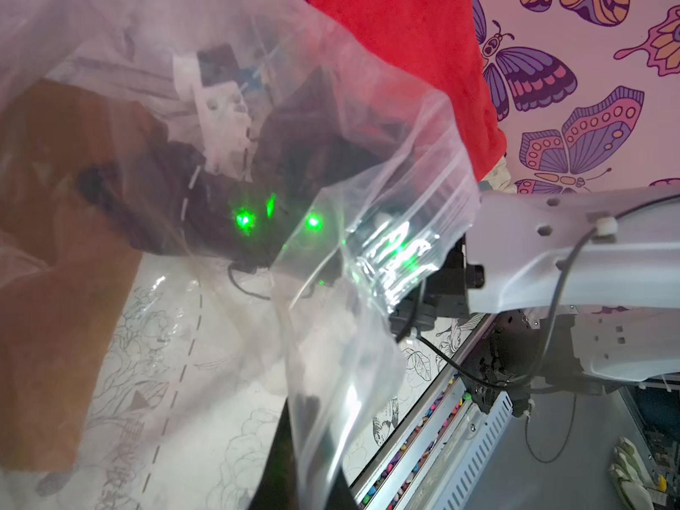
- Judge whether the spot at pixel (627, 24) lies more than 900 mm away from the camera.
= no
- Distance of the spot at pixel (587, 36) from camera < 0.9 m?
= yes
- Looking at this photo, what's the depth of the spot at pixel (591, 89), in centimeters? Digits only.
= 53.9
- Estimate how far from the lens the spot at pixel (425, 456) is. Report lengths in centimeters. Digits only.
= 39.4
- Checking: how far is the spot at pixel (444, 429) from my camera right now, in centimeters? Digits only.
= 42.4
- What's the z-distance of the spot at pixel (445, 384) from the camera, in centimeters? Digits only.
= 44.0
